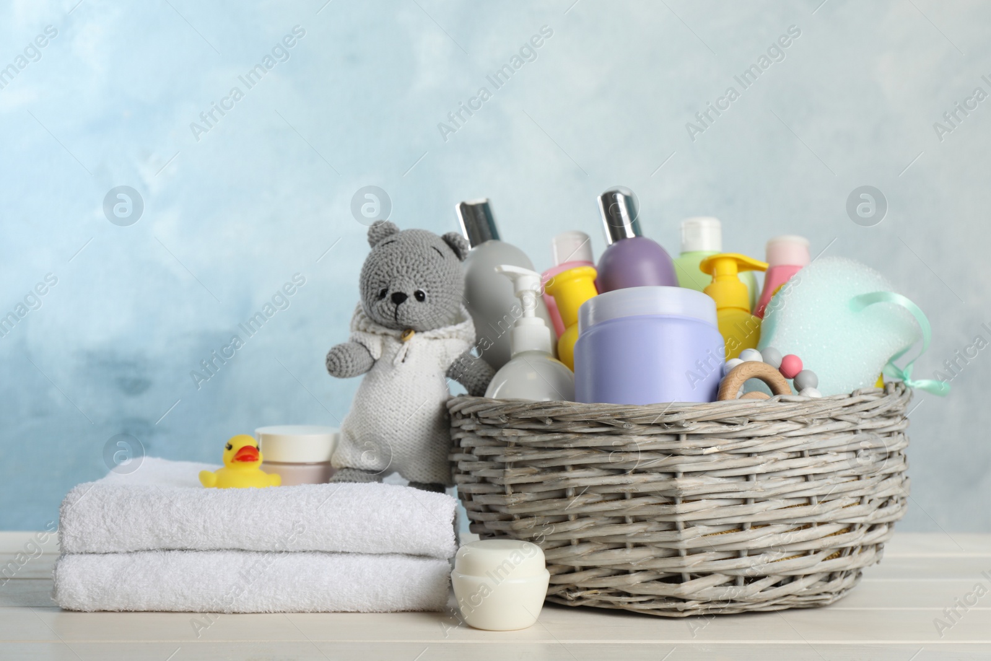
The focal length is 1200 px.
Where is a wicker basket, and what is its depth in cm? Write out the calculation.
Location: (690, 497)
Opposite edges: (460, 489), (904, 500)
Size in pixels = √((904 - 460)² + (500 - 489)²) = 444 px
Real size ≈ 25.0 cm
Depth = focal length × real size / size in pixels = 1200 × 25.0 / 444 = 67.6 cm
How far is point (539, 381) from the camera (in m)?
0.745
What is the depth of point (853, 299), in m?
0.766
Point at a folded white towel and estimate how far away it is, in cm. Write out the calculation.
Location: (251, 581)
Opposite edges: (54, 581), (447, 584)
Size in pixels = √((447 - 54)² + (584 - 581)²) = 393 px
Real size ≈ 22.7 cm
Depth = focal length × real size / size in pixels = 1200 × 22.7 / 393 = 69.3 cm
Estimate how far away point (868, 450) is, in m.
0.705
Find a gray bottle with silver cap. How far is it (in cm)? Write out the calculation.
Location: (490, 284)
Opposite edges: (478, 200), (505, 363)
Size in pixels = √((505 - 478)² + (363 - 200)²) = 165 px
Real size ≈ 11.7 cm
Depth = focal length × real size / size in pixels = 1200 × 11.7 / 165 = 85.1 cm
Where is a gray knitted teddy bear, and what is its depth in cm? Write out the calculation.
Location: (406, 358)
Opposite edges: (392, 471), (420, 231)
Size in pixels = √((420 - 392)² + (471 - 231)²) = 242 px
Real size ≈ 15.9 cm
Depth = focal length × real size / size in pixels = 1200 × 15.9 / 242 = 78.8 cm
